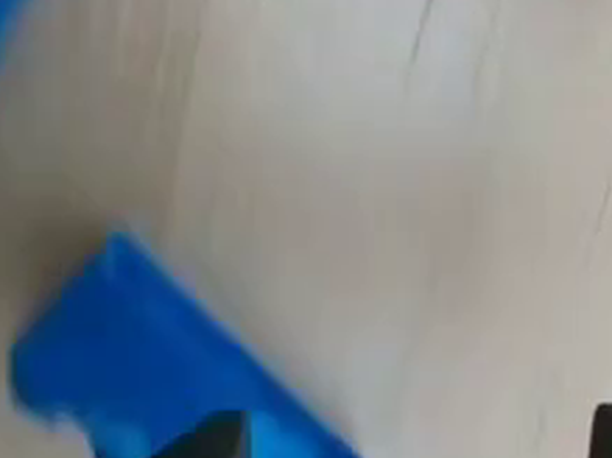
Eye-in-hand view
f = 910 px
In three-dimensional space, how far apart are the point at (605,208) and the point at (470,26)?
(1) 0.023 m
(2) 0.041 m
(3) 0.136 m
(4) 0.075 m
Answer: 2
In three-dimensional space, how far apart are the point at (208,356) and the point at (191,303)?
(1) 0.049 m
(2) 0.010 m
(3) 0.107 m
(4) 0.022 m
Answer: 2
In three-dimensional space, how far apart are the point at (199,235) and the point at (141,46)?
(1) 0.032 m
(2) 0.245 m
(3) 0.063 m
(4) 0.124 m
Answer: 1
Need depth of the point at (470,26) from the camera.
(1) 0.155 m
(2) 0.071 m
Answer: 1
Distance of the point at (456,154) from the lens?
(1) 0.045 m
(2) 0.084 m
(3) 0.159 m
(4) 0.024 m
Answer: 3
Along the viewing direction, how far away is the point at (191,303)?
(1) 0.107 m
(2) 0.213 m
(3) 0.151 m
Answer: 3
